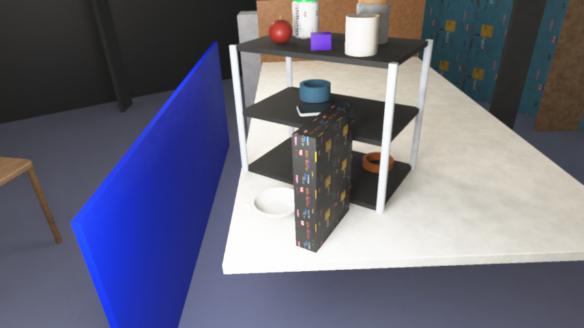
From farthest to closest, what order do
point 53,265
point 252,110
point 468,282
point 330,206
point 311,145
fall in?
point 53,265 → point 468,282 → point 252,110 → point 330,206 → point 311,145

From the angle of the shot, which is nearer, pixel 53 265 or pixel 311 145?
pixel 311 145

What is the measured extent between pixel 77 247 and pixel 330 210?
1.53 meters

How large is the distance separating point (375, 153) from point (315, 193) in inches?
20.13

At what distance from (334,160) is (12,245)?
186.7 centimetres

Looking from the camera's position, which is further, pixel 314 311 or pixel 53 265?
pixel 53 265

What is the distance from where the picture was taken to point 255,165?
1.29 m

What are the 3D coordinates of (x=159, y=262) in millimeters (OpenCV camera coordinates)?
(-444, 331, 1296)

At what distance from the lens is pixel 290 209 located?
108.2cm

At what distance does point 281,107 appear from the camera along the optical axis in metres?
1.21

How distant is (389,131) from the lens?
0.94 metres

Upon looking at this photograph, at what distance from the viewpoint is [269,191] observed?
3.683ft

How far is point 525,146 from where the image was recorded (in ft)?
4.53

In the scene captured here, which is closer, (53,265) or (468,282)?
(468,282)

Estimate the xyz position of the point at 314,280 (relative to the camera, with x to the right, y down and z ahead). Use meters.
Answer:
(0.097, 0.502, 1.661)

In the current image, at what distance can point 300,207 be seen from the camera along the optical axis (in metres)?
0.89

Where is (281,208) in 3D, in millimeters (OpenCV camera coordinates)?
(-30, 125, 1087)

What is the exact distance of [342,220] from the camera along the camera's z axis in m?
1.04

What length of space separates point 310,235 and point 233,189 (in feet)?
4.84

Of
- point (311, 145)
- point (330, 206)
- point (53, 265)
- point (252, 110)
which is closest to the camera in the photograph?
point (311, 145)

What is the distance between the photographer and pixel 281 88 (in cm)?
206.6

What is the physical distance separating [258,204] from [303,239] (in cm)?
21.1

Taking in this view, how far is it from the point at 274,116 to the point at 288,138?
1.084 feet
